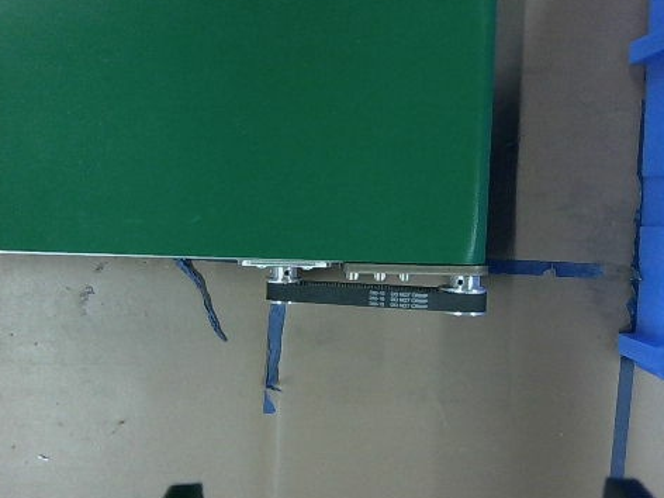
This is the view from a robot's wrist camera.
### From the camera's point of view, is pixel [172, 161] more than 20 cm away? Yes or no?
yes

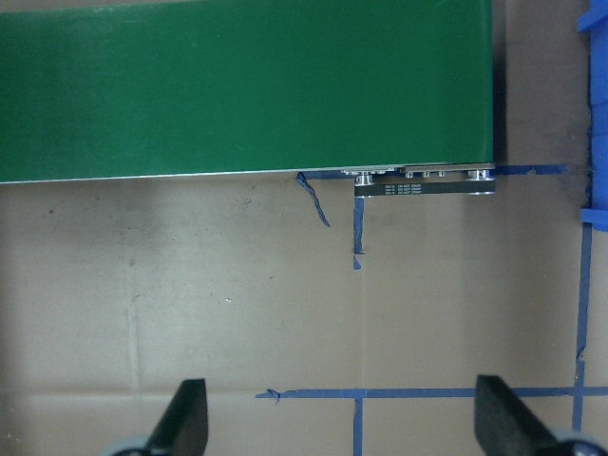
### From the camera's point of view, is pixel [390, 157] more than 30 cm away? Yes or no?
yes

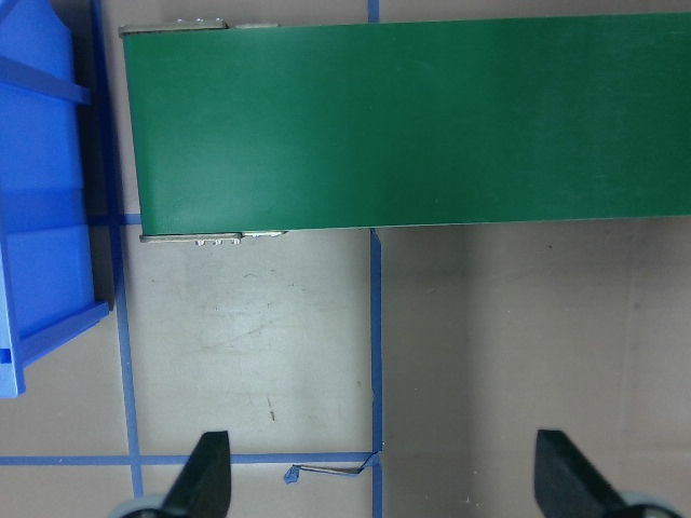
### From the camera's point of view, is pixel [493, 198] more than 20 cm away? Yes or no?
yes

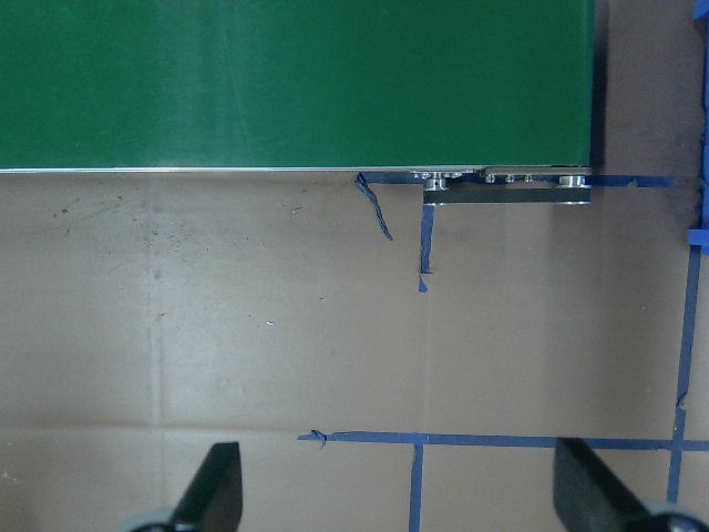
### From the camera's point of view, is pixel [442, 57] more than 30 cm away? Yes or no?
yes

